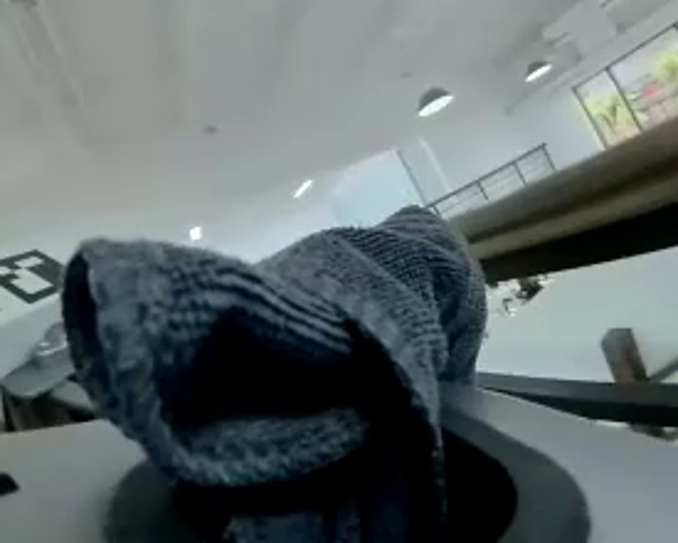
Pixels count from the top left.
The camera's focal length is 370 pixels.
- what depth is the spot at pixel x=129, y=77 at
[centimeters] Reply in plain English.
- The depth of the spot at pixel x=129, y=77 is 299.7 cm.
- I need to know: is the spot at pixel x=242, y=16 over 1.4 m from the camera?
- Yes.
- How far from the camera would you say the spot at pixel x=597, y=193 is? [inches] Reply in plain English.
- Seen from the camera, the spot at pixel x=597, y=193 lies at a depth of 8.1 in.
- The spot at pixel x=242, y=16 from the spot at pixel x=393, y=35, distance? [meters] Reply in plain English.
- The 3D distance between the spot at pixel x=242, y=16 and the spot at pixel x=393, y=35 comes to 1.800 m.
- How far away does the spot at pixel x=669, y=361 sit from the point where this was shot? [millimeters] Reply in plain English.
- From where the picture was taken, the spot at pixel x=669, y=361 is about 1561 mm away.
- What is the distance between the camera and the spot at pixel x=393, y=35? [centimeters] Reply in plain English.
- The spot at pixel x=393, y=35 is at a depth of 369.7 cm.
